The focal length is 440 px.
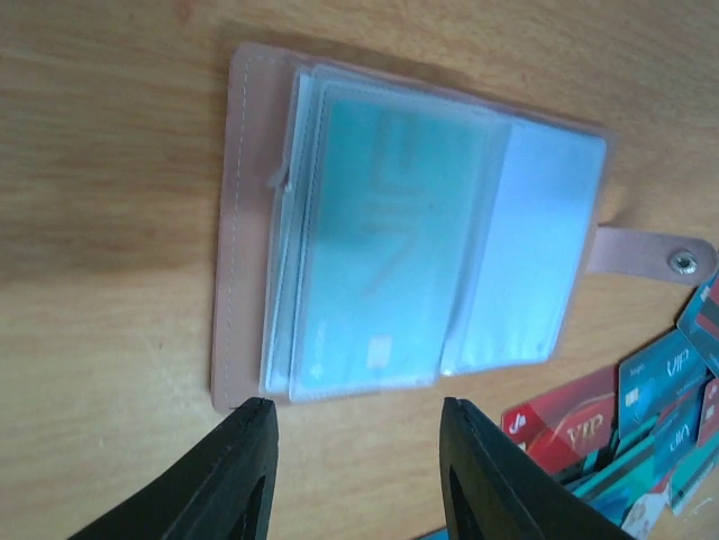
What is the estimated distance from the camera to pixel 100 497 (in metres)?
0.130

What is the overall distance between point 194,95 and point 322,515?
15.8 centimetres

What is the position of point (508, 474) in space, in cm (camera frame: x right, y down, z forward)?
(2.2, 3.0, 6.3)

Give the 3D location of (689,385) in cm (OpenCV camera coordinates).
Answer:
(21.5, 7.7, 28.1)

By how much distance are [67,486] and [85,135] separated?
9.8 cm

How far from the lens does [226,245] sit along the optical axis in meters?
0.125

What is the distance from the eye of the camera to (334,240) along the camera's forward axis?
0.424ft

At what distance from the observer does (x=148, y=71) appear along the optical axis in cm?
10.5

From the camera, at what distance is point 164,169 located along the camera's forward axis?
113 millimetres

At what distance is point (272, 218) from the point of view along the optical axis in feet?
0.411

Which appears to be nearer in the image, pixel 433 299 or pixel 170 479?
pixel 170 479

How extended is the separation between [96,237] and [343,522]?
0.480ft

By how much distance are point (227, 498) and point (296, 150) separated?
0.084m

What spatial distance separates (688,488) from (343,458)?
1.073ft

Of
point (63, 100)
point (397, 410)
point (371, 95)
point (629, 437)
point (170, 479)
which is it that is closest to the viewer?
point (170, 479)

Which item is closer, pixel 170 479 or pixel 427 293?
pixel 170 479

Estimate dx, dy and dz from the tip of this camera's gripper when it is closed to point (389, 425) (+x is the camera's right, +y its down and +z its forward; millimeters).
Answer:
(13, 30, 81)

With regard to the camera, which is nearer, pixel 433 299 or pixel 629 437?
pixel 433 299

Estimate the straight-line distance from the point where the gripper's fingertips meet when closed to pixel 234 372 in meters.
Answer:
0.057

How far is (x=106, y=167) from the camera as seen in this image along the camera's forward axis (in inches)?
4.20

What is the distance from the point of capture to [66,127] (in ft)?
0.330

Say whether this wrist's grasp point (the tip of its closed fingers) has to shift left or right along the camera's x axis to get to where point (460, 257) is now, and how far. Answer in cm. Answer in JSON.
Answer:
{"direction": "right", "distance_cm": 3.5}

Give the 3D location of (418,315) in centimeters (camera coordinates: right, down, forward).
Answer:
(2.1, 1.6, 14.9)

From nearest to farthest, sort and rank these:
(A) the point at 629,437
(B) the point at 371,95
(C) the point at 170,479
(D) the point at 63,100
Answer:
(C) the point at 170,479 < (D) the point at 63,100 < (B) the point at 371,95 < (A) the point at 629,437

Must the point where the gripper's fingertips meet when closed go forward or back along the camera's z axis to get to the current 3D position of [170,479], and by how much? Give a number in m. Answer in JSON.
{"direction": "back", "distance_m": 0.035}

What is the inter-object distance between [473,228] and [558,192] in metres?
0.045

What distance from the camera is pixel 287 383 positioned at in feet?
0.442
